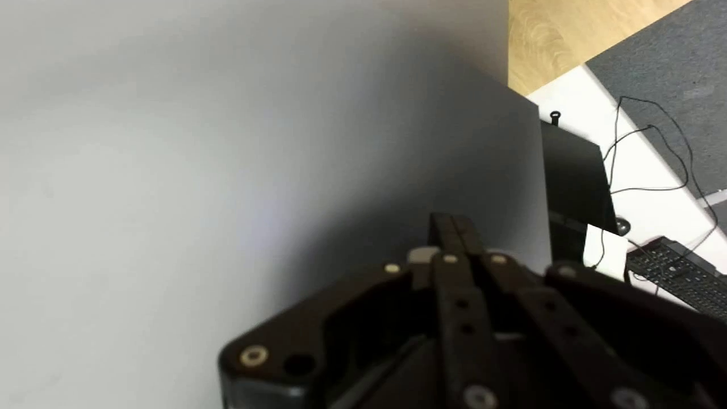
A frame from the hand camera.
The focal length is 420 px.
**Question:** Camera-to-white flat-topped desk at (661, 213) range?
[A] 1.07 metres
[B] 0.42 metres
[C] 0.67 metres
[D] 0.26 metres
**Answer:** A

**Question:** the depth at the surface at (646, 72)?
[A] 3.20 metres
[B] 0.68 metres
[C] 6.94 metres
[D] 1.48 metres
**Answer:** D

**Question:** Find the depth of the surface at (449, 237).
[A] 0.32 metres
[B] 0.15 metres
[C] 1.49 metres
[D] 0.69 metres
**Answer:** B

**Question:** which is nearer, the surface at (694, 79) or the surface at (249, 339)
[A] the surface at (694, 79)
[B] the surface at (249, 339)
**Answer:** B

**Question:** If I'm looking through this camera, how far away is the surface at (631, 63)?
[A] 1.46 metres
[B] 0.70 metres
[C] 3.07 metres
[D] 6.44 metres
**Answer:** A

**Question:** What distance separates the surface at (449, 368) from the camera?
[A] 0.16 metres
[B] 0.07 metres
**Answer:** B

